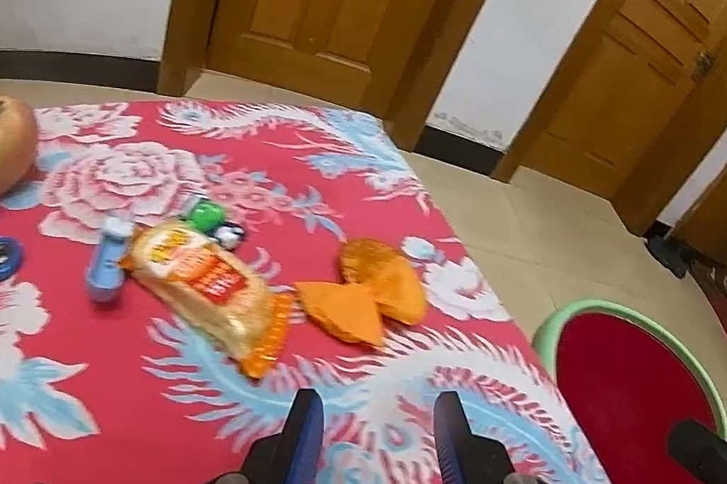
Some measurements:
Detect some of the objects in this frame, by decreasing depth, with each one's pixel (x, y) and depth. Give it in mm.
orange pumpkin piece: [360, 259]; 248 mm
orange pumpkin piece: [399, 294]; 238 mm
orange pumpkin piece: [349, 312]; 226 mm
packaged bread snack: [216, 293]; 196 mm
small blue toy: [104, 276]; 185 mm

